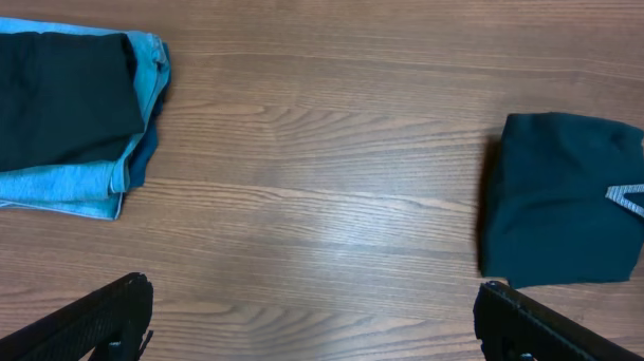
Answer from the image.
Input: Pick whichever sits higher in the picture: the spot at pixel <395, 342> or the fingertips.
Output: The fingertips.
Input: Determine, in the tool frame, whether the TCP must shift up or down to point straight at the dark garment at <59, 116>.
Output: Down.
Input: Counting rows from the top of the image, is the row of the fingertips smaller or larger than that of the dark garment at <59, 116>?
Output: Larger.
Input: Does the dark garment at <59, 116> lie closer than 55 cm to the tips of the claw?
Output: Yes.
